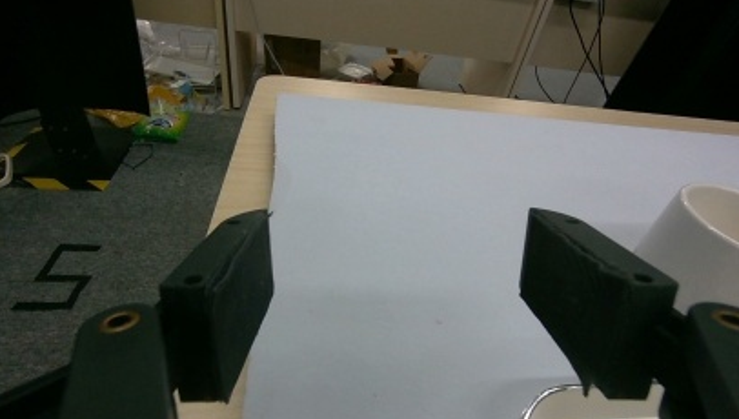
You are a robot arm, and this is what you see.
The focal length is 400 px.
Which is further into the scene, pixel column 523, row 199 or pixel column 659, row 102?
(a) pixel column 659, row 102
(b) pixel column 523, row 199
a
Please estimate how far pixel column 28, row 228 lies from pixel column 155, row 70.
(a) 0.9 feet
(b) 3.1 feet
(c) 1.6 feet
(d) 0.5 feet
b
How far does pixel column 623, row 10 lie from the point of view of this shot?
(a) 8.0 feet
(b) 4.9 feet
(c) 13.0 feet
b
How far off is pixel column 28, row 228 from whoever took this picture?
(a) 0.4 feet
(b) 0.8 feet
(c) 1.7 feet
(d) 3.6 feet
d
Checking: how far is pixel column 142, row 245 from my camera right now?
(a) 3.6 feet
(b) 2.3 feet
a
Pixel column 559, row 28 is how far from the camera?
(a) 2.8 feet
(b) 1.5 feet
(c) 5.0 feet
c
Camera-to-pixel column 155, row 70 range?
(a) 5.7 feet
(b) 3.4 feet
a
